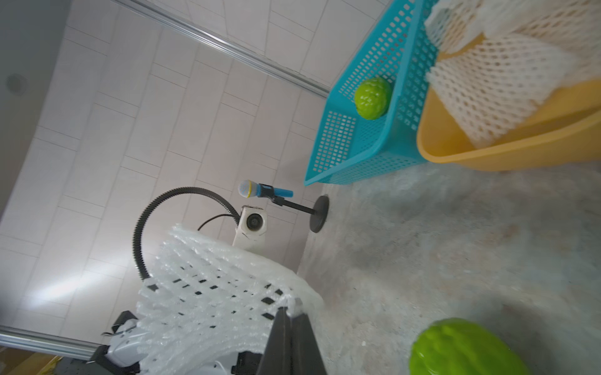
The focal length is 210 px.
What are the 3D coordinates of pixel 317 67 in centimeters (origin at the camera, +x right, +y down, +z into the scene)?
(8.8, -41.5, 70.9)

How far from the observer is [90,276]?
2.317ft

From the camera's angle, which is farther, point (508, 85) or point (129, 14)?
point (129, 14)

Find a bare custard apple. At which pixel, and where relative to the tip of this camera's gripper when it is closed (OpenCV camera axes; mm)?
(465, 349), offset (123, 49, 54)

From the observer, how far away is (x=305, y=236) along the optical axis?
809 millimetres

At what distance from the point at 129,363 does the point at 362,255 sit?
1.495 feet

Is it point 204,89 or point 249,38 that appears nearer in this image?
point 249,38

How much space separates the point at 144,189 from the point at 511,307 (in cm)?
89.1

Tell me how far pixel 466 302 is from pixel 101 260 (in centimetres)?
96.2

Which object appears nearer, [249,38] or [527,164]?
[527,164]

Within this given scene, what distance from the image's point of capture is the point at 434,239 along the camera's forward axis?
263mm

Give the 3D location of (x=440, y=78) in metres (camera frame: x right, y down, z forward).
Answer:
(0.165, -0.124, 0.232)

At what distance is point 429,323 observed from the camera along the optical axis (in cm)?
24.0

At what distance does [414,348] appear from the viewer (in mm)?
178

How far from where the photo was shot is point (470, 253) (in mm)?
219

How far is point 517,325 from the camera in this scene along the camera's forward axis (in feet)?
0.555

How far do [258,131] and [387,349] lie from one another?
0.697 m

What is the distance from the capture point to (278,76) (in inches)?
30.44
